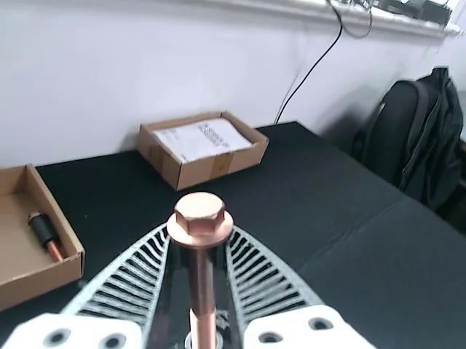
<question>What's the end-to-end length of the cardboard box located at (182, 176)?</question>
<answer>20.0 centimetres</answer>
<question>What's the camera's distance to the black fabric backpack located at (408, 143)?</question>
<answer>88.0 centimetres</answer>
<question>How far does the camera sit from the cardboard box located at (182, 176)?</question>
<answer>45.0 centimetres</answer>
